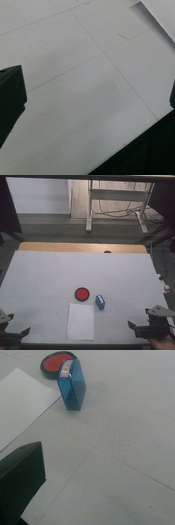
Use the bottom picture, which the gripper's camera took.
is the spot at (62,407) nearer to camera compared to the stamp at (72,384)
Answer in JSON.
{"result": false}
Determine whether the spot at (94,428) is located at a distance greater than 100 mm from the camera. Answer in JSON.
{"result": true}
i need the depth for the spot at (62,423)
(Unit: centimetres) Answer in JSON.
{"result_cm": 23.4}
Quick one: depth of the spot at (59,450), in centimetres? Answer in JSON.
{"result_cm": 21.1}
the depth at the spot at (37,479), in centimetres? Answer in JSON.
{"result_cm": 8.7}
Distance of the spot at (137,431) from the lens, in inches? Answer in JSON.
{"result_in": 8.0}
